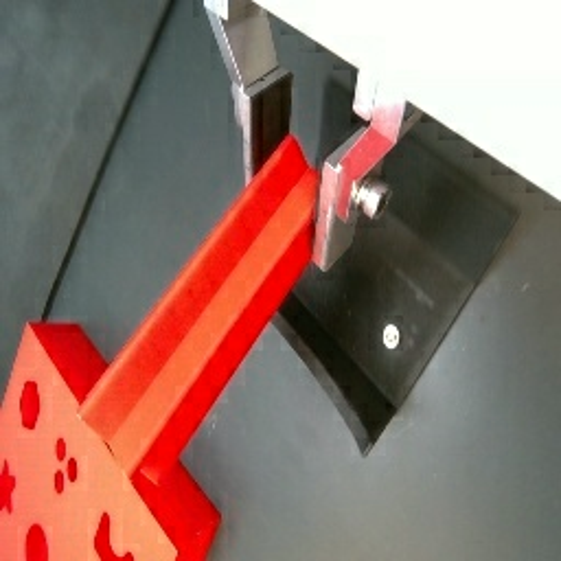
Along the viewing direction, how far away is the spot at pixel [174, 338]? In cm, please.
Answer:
11.8 cm
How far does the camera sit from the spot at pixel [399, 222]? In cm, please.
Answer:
21.1 cm
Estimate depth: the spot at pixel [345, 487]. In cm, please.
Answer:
22.4 cm
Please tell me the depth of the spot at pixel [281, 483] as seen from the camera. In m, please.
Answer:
0.246 m
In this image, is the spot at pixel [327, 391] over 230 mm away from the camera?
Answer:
no
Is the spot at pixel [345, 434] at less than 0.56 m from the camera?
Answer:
yes
